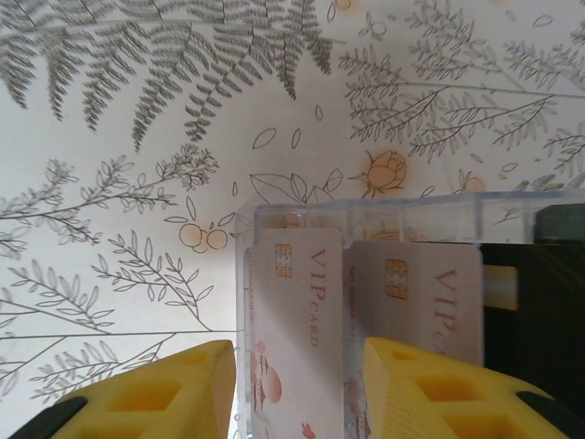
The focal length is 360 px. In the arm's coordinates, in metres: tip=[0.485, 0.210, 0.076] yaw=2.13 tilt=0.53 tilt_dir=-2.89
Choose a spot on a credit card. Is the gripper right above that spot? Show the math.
Credit card: pixel (297, 312)
Spot straight below the gripper: (286, 332)
Gap right in the picture ≈ 0.003 m
Gap up in the picture ≈ 0.007 m
Picture right, in the arm's axes = (cos(yaw), sin(yaw)) = (cos(2.13), sin(2.13)) = (-0.531, 0.848)
Picture up, in the arm's axes = (-sin(yaw), cos(yaw)) = (-0.848, -0.531)
Move = gap right × picture right + gap up × picture up = 0.003 × (-0.531, 0.848) + 0.007 × (-0.848, -0.531) = (-0.008, -0.001) m
Goal = tip + move = (0.485, 0.210) + (-0.008, -0.001) = (0.477, 0.209) m
Length of the move = √((-0.008)² + (-0.001)²) = 0.008 m
Lined up (within 0.02 m)? 0.008 < 0.02, so yes
